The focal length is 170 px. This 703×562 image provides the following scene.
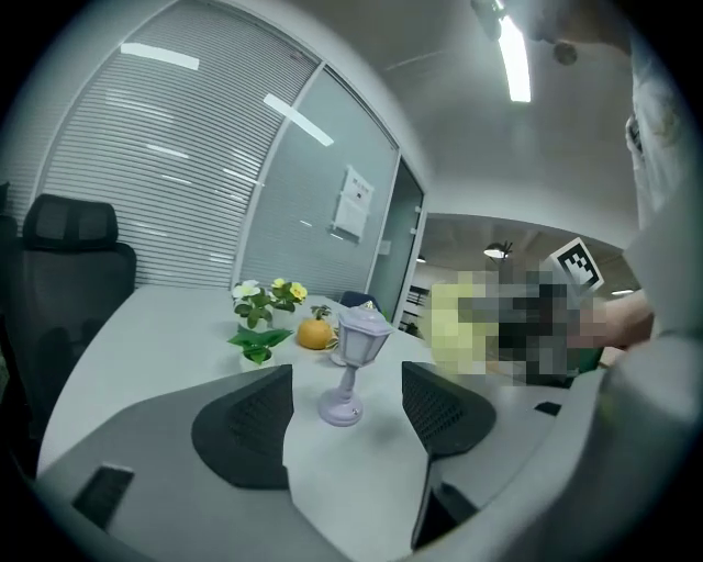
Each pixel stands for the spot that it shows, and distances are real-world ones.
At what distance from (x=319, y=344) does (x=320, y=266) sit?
765 millimetres

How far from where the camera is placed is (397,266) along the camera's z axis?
232.9cm

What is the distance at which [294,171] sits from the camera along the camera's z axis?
32.35 inches

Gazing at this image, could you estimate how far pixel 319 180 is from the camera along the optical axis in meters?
0.949

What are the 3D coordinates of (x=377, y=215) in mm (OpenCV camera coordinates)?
(237, -610, 1440)

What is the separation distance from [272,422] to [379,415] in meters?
0.261

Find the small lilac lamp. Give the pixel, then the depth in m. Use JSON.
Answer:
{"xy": [350, 370], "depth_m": 0.229}

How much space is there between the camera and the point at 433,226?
273.0 centimetres

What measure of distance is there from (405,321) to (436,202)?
1.911 meters

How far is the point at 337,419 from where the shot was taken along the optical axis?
0.669 feet

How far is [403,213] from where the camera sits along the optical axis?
7.529 ft

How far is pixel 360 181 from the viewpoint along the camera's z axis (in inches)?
46.89

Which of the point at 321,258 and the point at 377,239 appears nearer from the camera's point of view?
the point at 321,258

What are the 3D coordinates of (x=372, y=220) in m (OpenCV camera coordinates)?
(0.191, -0.553, 1.407)

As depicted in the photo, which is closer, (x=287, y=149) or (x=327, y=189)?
(x=287, y=149)

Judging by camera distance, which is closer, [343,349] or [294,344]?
[343,349]

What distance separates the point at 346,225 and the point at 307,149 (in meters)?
0.579

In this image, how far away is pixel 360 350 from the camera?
0.203 meters
